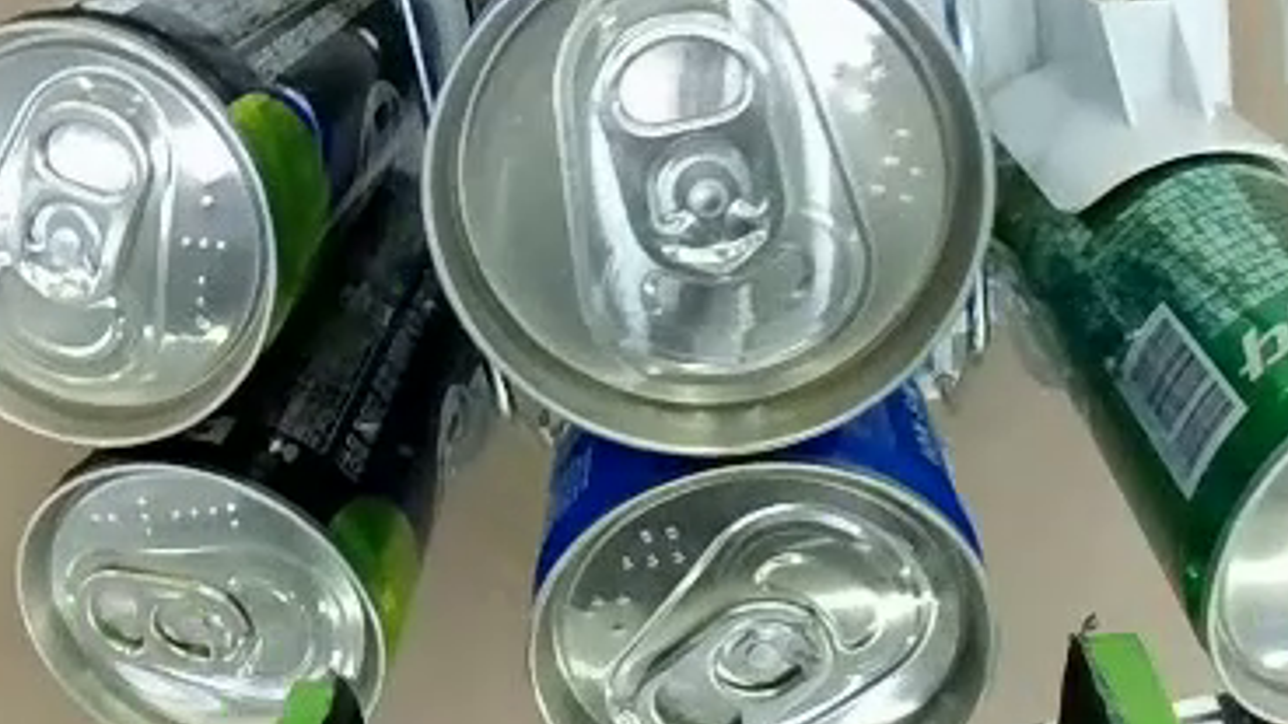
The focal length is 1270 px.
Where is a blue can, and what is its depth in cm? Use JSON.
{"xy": [764, 631], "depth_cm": 13.1}
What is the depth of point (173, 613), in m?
0.157
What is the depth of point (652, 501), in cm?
12.6
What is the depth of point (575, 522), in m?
0.130
